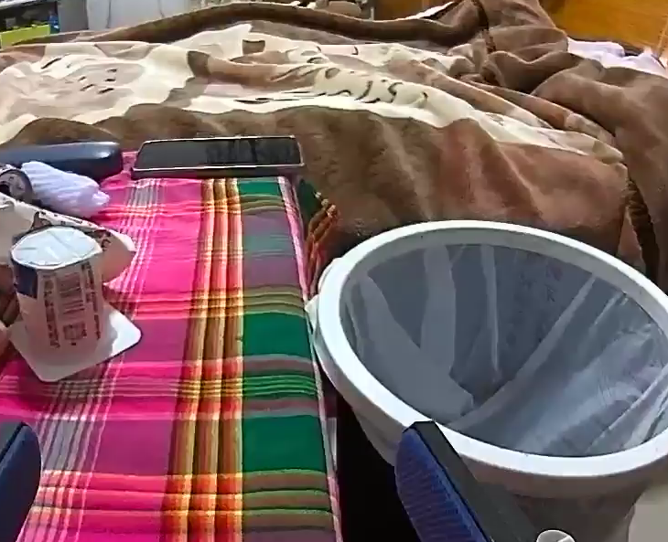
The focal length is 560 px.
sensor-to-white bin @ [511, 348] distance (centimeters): 43.6
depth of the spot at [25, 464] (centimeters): 9.2
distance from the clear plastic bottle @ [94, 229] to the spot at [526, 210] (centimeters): no clear plastic bottle visible
